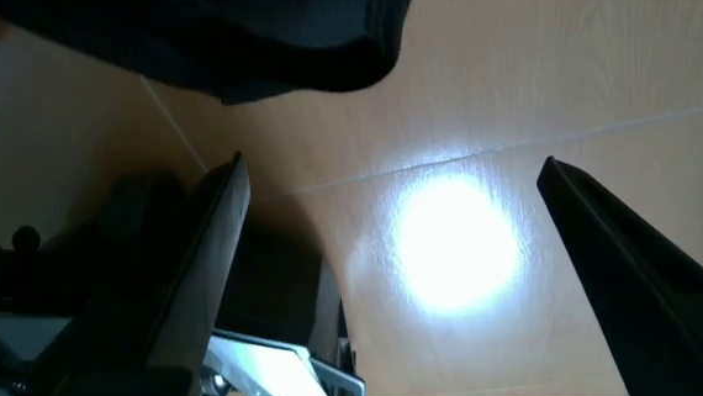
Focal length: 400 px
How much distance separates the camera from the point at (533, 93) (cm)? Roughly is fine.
51 centimetres
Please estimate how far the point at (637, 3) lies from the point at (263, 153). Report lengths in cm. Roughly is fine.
51 centimetres
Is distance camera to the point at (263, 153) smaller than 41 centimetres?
no
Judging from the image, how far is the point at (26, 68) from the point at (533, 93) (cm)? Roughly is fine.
66 centimetres
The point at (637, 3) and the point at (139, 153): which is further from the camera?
the point at (139, 153)
